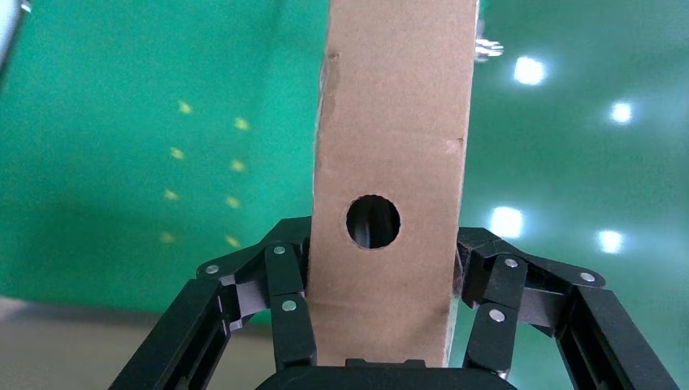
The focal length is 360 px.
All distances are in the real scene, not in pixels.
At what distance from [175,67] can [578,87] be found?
0.67 metres

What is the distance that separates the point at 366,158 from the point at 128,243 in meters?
0.42

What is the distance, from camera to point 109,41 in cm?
43.0

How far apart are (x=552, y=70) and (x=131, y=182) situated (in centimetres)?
69.1

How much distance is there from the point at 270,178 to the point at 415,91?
384 mm

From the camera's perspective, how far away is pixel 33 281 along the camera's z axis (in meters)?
0.40

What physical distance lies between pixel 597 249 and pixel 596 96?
284 mm

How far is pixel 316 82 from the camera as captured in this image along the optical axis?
499 millimetres

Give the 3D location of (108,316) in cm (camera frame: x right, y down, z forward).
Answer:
(-28.0, 13.8, 41.2)

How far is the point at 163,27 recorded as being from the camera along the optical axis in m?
0.45

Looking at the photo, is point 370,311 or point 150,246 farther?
point 150,246

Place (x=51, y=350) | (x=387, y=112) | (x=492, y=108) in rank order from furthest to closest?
(x=492, y=108) → (x=51, y=350) → (x=387, y=112)

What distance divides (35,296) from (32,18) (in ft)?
1.05

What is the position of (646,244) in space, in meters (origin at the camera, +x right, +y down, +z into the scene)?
(0.569, 0.086, 0.666)

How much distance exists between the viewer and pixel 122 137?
0.43 metres

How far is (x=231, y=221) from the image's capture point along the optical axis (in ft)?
1.51

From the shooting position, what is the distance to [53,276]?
40.1 centimetres

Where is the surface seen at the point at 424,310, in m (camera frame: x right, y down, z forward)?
(0.026, 0.037, 0.119)

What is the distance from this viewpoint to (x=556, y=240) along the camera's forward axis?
61.4cm

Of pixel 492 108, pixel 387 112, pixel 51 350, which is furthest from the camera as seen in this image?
pixel 492 108

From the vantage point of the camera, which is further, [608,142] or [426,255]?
[608,142]

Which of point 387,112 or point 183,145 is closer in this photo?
point 387,112

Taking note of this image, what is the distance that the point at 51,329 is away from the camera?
39.4cm
